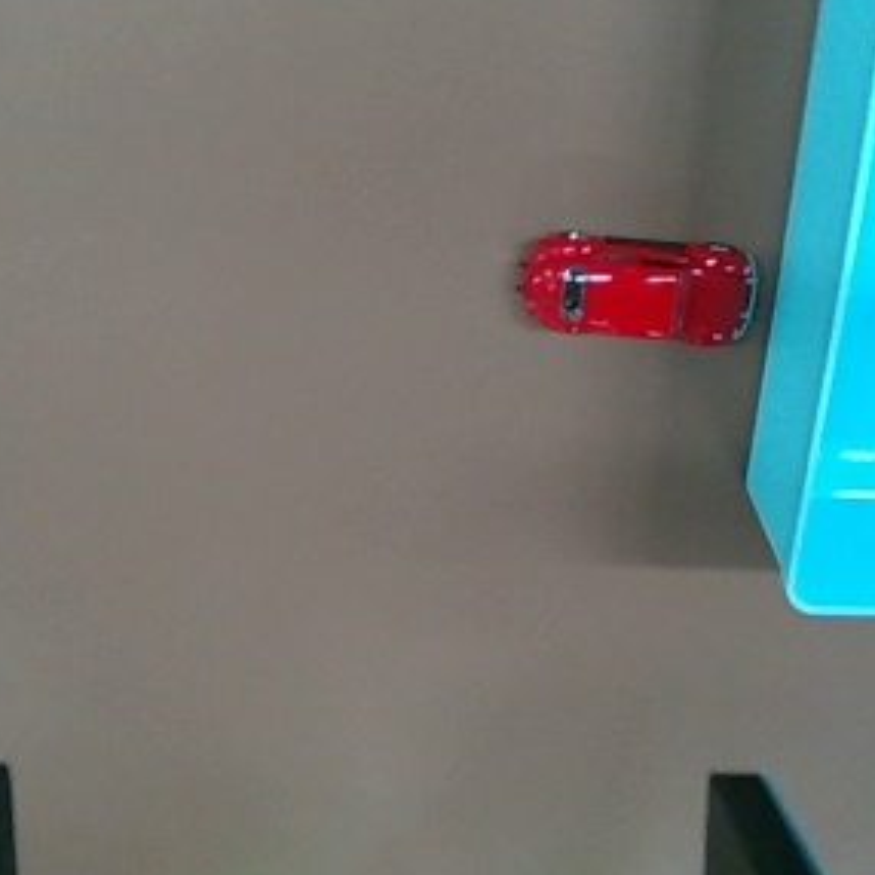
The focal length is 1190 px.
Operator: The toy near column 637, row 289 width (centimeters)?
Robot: roughly 4.4 centimeters
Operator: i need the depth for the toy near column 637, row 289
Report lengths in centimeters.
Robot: Maybe 52.4 centimeters.
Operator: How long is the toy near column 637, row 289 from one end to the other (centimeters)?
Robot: I make the toy near column 637, row 289 about 10.8 centimeters.
